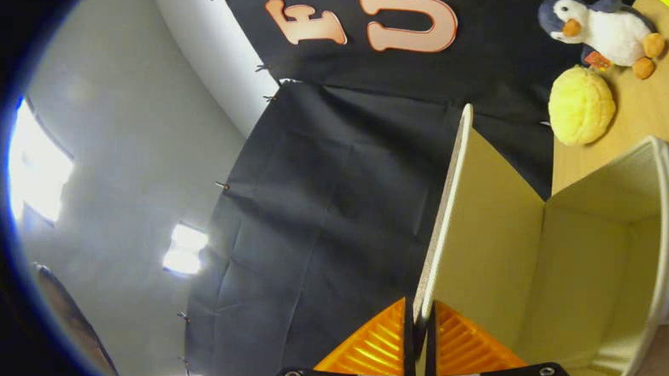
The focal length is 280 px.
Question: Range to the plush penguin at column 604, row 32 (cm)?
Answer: 20.7

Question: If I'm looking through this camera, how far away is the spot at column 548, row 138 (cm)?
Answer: 81.6

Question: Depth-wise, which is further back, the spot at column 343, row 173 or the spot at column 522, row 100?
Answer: spot at column 343, row 173

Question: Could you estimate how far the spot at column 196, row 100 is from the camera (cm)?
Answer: 220.1

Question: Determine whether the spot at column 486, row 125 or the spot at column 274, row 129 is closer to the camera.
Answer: spot at column 486, row 125

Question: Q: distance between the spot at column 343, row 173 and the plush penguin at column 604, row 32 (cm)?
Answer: 98.7

